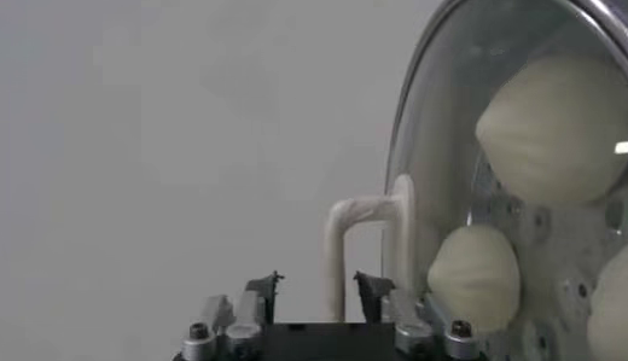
Is the spot at (347, 75) further back in the scene than the spot at (464, 347)? (Y/N)
=> Y.
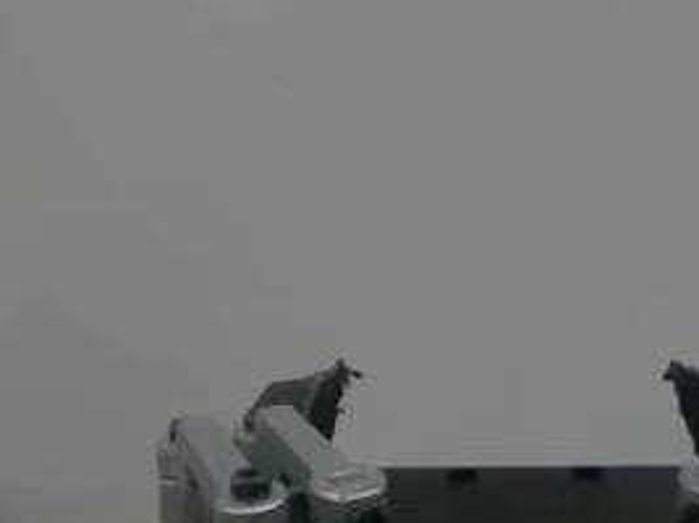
Is the spot at (24, 511) further back in the scene than the spot at (247, 24)? (Y/N)
=> Y.
